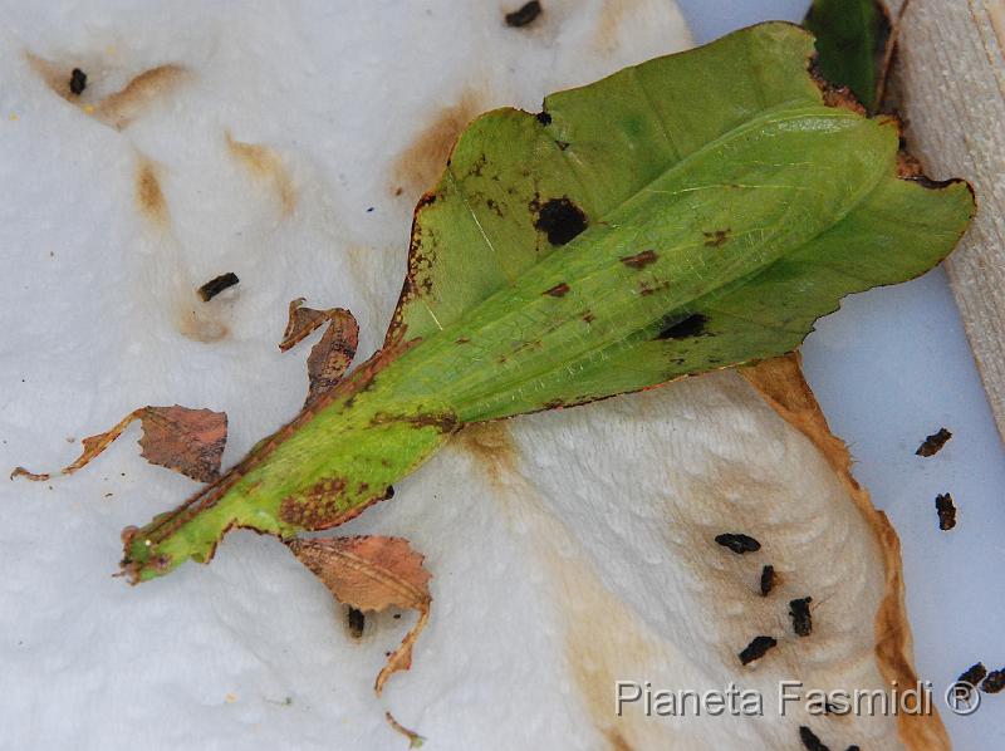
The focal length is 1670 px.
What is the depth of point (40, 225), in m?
0.19
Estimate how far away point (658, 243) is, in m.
0.17
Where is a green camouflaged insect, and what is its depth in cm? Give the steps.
Pixel: (594, 269)
Endpoints: (130, 533), (883, 118)
Size in pixels = √((883 − 130)² + (533 − 118)²) = 860 px
True size ≈ 8.9 cm
Distance = focal length × true size ÷ size in pixels = 1670 × 8.9 ÷ 860 = 17.3 cm
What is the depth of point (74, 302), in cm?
18.9
